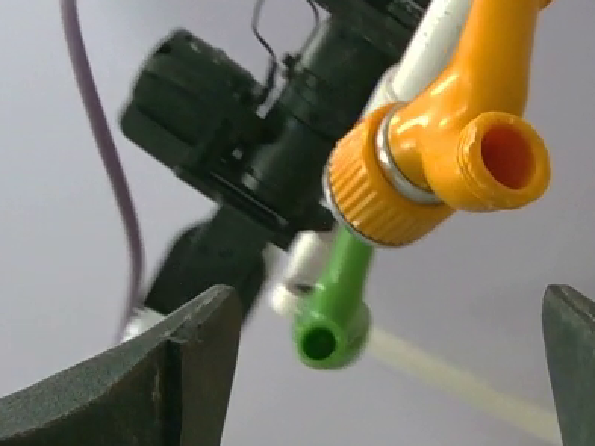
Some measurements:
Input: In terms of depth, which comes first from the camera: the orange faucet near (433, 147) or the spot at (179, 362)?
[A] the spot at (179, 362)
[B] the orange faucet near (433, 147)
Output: [A] the spot at (179, 362)
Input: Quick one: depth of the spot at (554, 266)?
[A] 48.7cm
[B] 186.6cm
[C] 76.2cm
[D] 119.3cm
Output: [C] 76.2cm
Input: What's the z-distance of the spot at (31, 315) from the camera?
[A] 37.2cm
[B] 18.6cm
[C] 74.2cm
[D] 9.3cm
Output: [C] 74.2cm
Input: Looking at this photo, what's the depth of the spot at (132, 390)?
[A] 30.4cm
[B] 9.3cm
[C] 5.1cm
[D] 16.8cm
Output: [B] 9.3cm
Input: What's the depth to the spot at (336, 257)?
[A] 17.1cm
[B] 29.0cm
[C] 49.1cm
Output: [B] 29.0cm
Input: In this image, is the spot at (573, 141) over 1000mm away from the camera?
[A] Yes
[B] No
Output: [B] No
